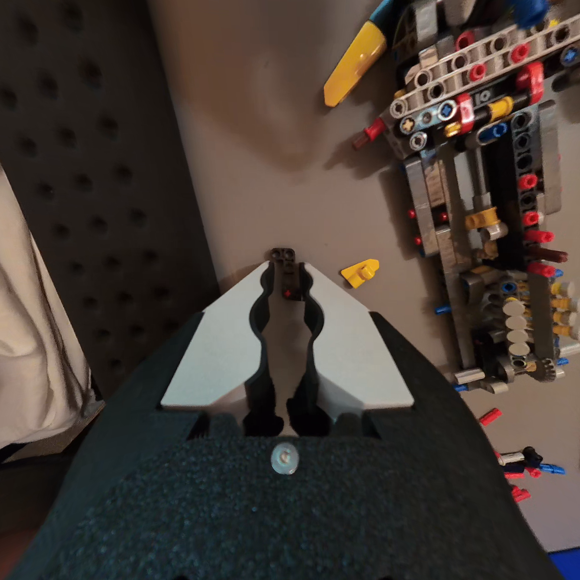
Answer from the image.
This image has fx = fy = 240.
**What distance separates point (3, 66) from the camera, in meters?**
Approximately 0.115 m.

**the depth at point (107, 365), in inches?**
6.3 in or so.

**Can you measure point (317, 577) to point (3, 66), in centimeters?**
21.8 cm or so.

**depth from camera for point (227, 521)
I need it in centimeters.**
I'd estimate 4.1 cm.

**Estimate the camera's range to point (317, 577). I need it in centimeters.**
The camera is 3.6 cm from point (317, 577).

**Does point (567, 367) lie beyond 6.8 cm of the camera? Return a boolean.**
true

